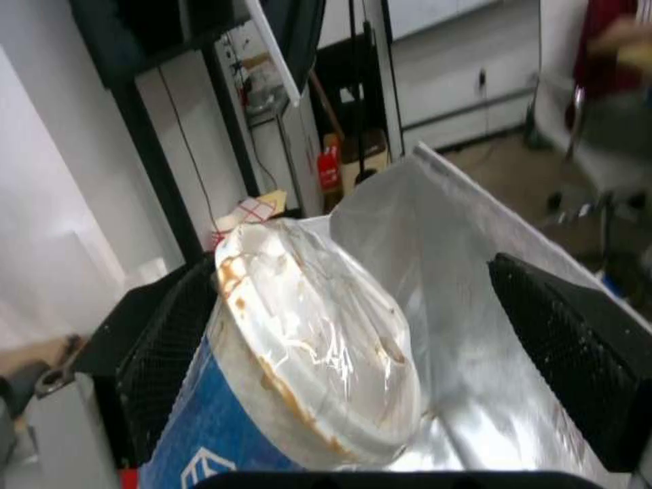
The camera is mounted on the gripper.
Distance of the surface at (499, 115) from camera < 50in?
No.
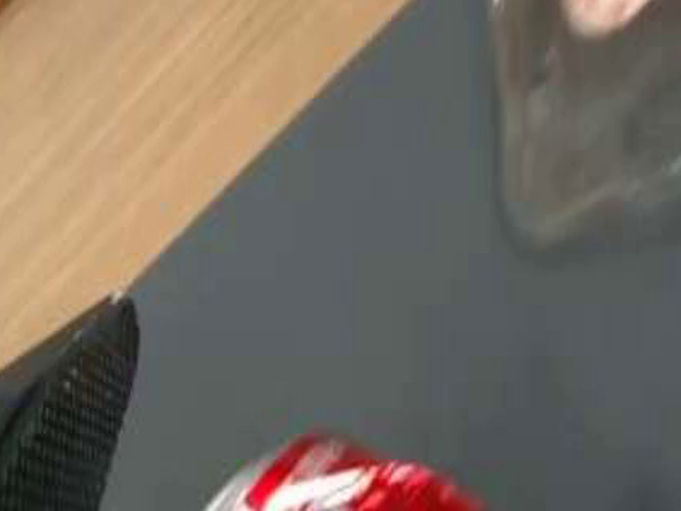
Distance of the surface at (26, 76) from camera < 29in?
Yes.
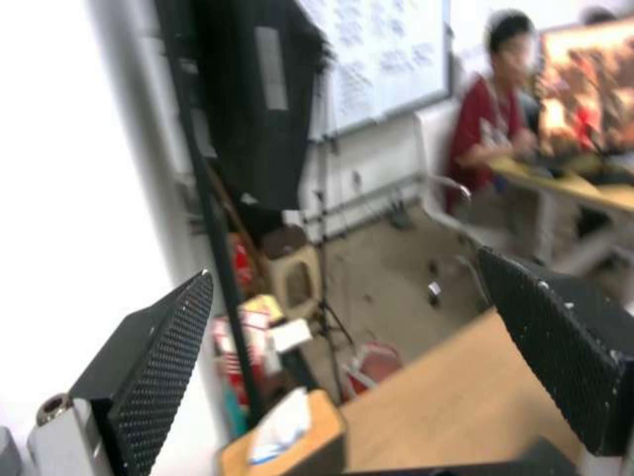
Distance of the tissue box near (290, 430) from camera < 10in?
No.
